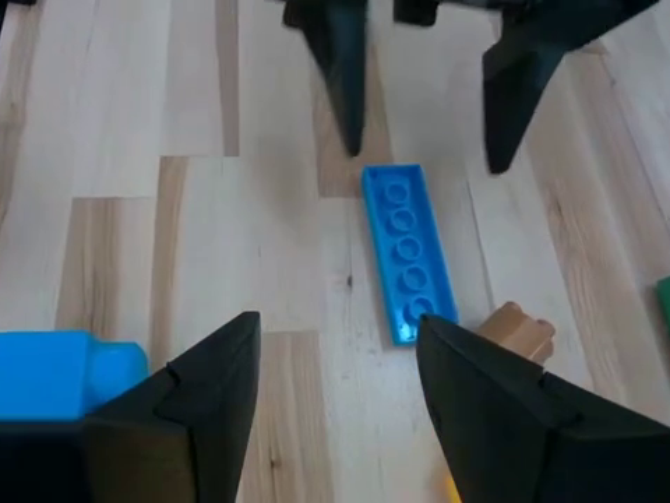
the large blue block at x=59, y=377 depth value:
16.7 centimeters
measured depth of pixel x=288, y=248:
23.9 centimeters
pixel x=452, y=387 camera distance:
8.8 centimeters
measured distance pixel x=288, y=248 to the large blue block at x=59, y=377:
12.1 centimeters
